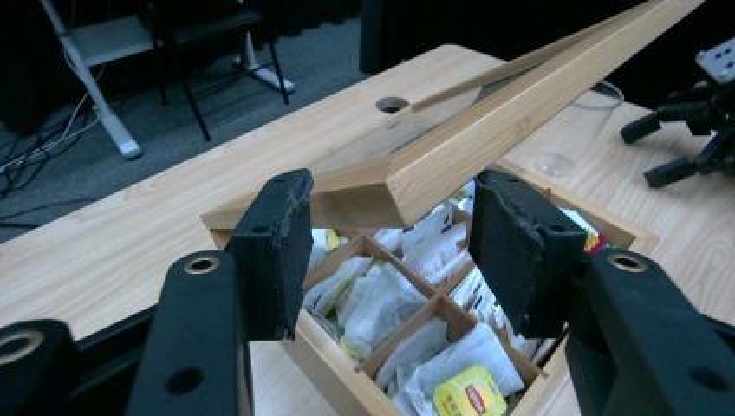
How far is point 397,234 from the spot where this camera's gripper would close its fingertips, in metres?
0.161

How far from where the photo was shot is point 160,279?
32.6cm

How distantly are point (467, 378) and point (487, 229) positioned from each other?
131 millimetres

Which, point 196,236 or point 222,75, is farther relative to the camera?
point 222,75

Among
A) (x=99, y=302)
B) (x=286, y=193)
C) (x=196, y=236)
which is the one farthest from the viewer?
(x=196, y=236)

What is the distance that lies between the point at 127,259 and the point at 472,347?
0.312 metres

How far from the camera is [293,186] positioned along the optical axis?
10.0 centimetres

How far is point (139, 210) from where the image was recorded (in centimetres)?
38.8

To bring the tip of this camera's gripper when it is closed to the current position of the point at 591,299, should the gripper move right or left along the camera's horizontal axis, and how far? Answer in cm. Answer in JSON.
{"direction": "right", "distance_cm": 3.6}

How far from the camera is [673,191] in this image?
1.343 feet

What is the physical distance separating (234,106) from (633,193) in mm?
1791

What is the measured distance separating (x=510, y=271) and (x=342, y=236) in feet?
0.674

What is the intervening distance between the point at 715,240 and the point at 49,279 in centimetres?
61.4

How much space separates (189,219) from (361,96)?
30.8cm

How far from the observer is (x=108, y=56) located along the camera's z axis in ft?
5.033

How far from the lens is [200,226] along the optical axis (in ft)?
1.221

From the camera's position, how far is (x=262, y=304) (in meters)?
0.081

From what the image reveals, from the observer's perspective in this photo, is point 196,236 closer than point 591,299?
No

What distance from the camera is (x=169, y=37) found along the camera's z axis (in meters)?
1.385

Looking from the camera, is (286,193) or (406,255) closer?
(286,193)

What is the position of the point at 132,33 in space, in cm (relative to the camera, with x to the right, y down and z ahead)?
(-100.7, -74.8, 159.7)

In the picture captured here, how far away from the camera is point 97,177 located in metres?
1.456

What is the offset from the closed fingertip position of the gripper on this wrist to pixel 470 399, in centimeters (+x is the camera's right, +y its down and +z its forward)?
(4.8, 10.4, 8.6)

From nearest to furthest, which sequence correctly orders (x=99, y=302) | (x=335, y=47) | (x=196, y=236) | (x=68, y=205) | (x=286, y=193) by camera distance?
(x=286, y=193)
(x=99, y=302)
(x=196, y=236)
(x=68, y=205)
(x=335, y=47)

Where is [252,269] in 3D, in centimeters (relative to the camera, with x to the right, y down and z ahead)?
(-2.4, 1.3, 7.9)

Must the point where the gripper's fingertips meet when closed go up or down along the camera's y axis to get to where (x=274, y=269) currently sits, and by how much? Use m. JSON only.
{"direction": "down", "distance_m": 0.017}

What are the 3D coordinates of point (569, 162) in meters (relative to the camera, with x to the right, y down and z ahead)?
(0.229, -0.053, 0.426)
